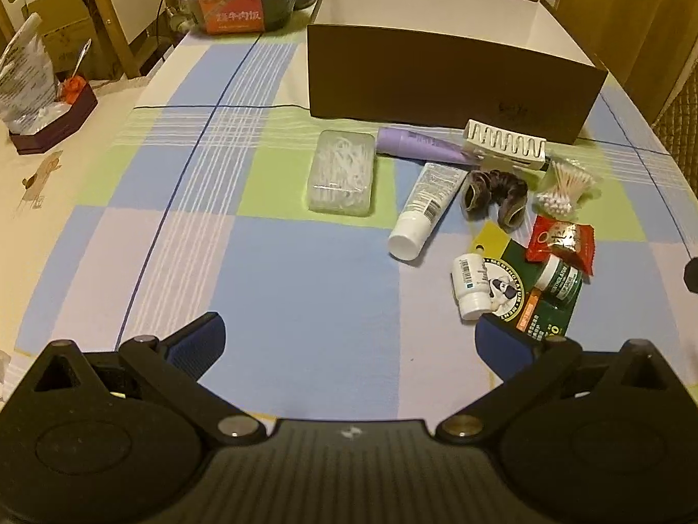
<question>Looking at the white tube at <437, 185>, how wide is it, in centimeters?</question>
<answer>3.2 cm</answer>
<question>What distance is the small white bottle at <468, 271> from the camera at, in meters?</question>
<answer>0.280 m</answer>
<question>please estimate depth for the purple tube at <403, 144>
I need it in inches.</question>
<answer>14.9 in</answer>
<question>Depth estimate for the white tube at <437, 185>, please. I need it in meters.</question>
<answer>0.351 m</answer>
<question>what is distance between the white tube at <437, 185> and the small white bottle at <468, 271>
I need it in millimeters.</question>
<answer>102 mm</answer>
